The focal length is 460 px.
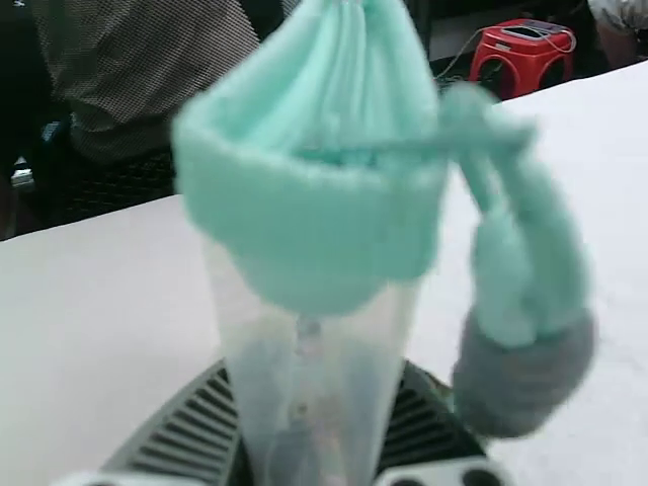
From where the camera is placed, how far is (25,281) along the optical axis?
0.329m

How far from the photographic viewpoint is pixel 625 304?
292 millimetres

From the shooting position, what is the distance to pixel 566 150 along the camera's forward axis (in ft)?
1.439

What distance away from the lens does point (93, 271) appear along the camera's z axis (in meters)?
0.333

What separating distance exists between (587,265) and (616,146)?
0.611ft

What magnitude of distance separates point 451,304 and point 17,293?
0.298 meters

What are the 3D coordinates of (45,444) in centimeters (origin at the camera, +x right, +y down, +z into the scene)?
(-14.3, 10.3, 23.4)

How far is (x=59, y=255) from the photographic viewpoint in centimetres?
34.9

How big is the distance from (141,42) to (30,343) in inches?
17.99

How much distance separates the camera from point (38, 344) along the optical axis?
28.5 cm

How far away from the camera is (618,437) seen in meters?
0.228

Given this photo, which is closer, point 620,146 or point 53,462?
point 53,462

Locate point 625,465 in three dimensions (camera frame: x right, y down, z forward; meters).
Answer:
(0.144, 0.106, 0.217)

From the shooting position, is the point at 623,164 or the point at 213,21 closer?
the point at 623,164

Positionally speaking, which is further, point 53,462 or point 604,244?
point 604,244

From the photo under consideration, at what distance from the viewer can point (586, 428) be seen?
0.233 metres

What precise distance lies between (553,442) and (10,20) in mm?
751
